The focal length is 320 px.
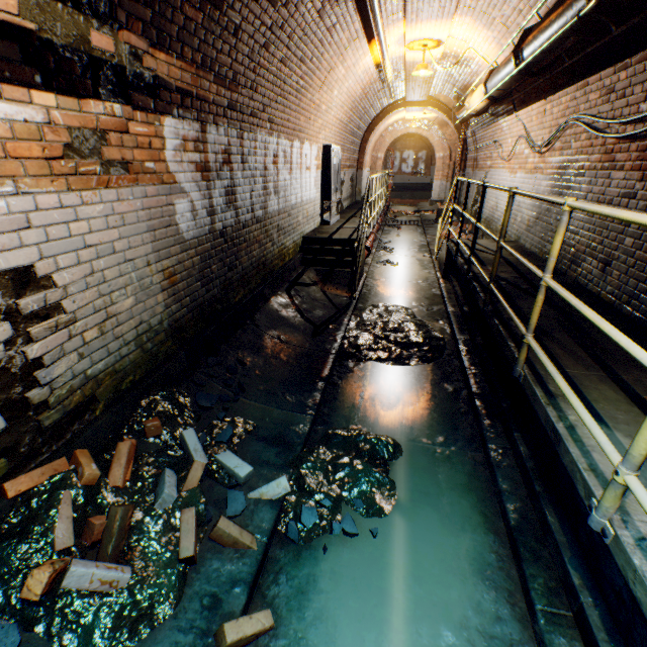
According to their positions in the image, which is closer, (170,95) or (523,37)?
(170,95)

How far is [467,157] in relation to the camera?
13016mm

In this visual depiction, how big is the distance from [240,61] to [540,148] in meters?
5.46

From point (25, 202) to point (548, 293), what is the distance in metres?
5.04

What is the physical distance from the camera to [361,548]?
7.48 ft

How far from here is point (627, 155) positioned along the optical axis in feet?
11.9

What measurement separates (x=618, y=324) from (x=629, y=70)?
9.19ft

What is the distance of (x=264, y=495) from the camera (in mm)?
2492

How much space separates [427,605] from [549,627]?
2.12ft

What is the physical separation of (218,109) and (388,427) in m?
3.88

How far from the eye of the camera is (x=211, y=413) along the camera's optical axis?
3113 mm

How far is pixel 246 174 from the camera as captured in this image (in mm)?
4430

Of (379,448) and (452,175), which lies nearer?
(379,448)

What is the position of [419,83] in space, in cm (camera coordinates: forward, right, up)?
(998, 295, 741)

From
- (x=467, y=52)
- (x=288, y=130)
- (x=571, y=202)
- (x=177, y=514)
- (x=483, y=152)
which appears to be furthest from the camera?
(x=483, y=152)

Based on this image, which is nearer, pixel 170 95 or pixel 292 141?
pixel 170 95

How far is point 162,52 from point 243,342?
9.47 ft

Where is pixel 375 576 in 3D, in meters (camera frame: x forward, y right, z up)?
(2.12, 0.34, -1.66)

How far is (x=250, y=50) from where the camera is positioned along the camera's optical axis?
3.71m

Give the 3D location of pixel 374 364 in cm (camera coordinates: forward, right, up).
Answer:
(441, 70, -56)

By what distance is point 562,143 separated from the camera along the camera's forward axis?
513cm

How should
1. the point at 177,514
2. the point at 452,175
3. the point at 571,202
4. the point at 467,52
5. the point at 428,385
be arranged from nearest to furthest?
1. the point at 571,202
2. the point at 177,514
3. the point at 428,385
4. the point at 467,52
5. the point at 452,175

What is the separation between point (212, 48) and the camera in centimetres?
315
